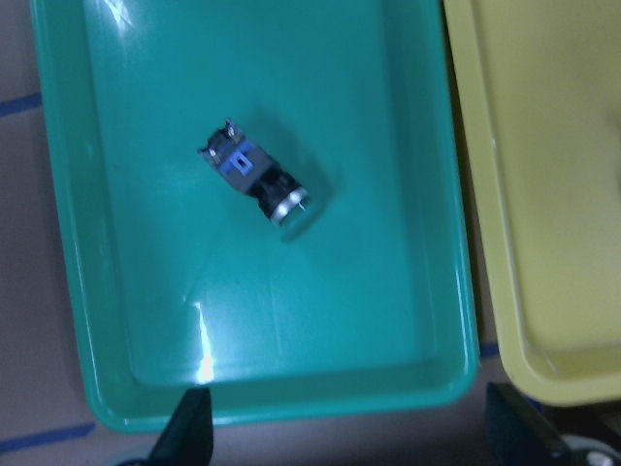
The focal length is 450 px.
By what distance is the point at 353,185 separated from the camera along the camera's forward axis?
30.7cm

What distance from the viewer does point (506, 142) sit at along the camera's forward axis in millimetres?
298

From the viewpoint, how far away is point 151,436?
0.331 m

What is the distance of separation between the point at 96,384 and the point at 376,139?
24.6cm

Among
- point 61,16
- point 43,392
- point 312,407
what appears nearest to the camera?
point 312,407

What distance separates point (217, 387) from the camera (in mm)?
312

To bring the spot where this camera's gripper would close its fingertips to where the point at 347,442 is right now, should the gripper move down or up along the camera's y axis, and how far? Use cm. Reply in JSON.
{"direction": "down", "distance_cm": 9.1}

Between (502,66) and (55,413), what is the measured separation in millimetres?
404

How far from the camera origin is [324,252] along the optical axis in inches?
12.26

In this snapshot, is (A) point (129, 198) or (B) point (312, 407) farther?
(A) point (129, 198)

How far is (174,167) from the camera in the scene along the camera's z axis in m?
0.315

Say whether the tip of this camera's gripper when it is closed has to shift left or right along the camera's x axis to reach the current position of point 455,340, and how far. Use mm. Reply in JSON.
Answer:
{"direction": "right", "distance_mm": 77}

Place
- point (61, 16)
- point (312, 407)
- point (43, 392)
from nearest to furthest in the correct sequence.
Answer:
point (312, 407) < point (61, 16) < point (43, 392)

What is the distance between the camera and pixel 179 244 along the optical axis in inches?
12.52

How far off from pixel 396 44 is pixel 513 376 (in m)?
0.223

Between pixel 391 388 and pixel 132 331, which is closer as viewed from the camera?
pixel 391 388

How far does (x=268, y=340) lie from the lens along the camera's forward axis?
316mm

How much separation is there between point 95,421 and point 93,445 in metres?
0.018

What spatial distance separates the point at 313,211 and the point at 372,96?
8.7 centimetres

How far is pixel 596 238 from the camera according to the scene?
0.297 meters

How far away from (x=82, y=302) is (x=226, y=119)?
155 mm

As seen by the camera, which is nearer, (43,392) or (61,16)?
(61,16)

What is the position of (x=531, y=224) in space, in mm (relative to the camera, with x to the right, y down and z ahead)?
(144, -4, 300)

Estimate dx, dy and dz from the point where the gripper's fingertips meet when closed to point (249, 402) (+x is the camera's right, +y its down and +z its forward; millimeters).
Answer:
(-53, 50, 126)

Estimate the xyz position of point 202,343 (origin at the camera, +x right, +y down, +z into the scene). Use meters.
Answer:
(-0.081, 0.081, 0.320)

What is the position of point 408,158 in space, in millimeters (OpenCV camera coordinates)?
(61, -48, 300)

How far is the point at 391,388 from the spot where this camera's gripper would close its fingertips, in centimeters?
13.4
